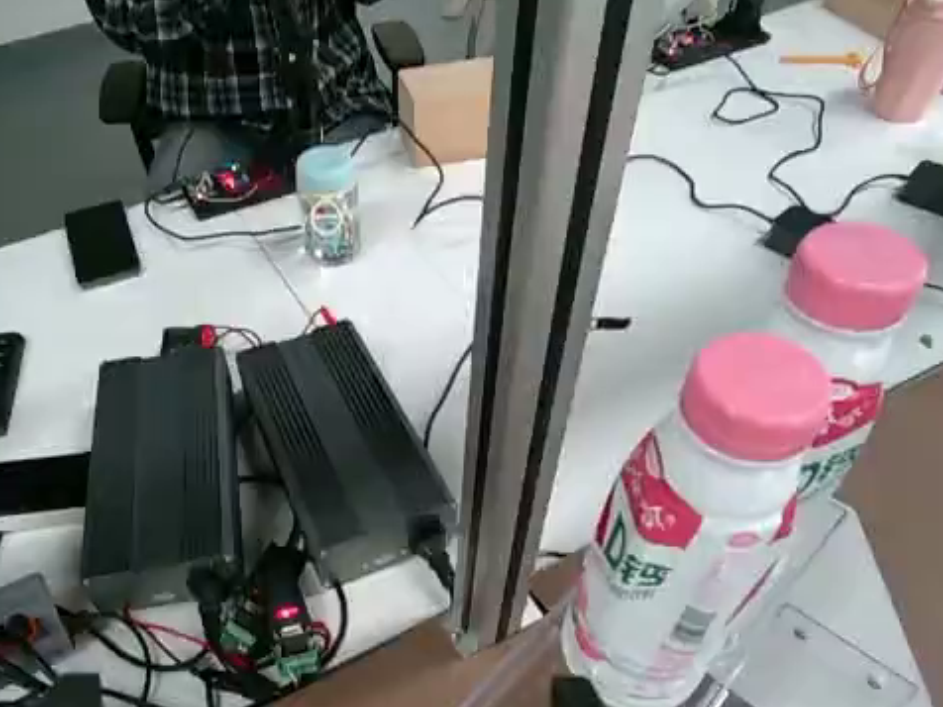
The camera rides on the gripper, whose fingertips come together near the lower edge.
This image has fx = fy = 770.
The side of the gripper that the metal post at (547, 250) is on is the right.
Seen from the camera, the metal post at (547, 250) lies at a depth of 0.30 m.
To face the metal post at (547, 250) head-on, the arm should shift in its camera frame up.
